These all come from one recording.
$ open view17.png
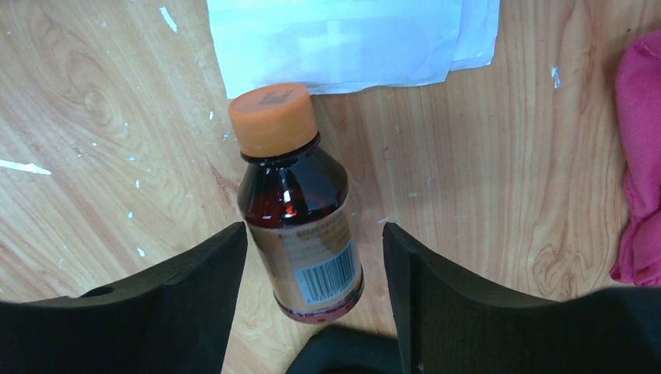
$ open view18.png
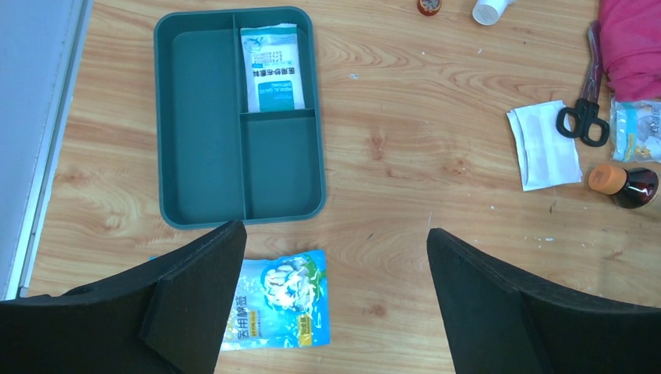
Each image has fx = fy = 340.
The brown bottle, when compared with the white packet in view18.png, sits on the right.
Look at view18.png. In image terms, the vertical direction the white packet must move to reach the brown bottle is down.
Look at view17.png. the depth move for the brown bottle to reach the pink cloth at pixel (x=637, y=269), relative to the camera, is farther
